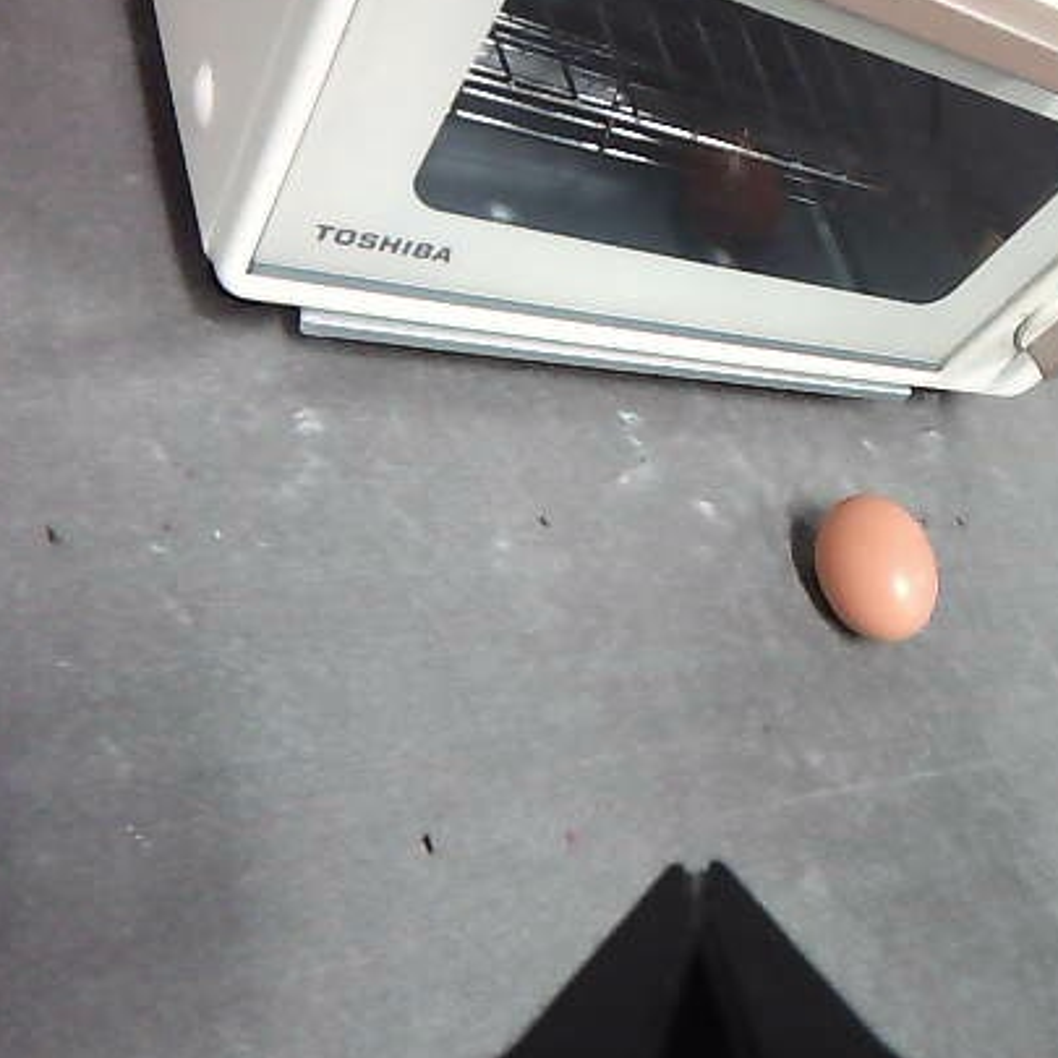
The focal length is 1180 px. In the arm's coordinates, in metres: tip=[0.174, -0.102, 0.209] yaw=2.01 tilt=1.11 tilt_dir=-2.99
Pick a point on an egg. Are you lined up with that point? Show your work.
Egg: at (876, 562)
Going straight down, the gripper lands: below the picture
Error right in the picture ≈ 0.163 m
Error up in the picture ≈ 0.234 m
Picture right, in the arm's axes = (cos(yaw), sin(yaw)) = (cos(2.01), sin(2.01)) = (-0.425, 0.905)
Picture up, in the arm's axes = (-sin(yaw), cos(yaw)) = (-0.905, -0.425)
Move = error right × picture right + error up × picture up = 0.163 × (-0.425, 0.905) + 0.234 × (-0.905, -0.425) = (-0.281, 0.048) m
New position = tip + move = (0.174, -0.102) + (-0.281, 0.048) = (-0.107, -0.054) m
Distance to move = √((-0.281)² + 0.048²) = 0.285 m
Lined up (within 0.02 m)? 0.285 ≥ 0.02, so no
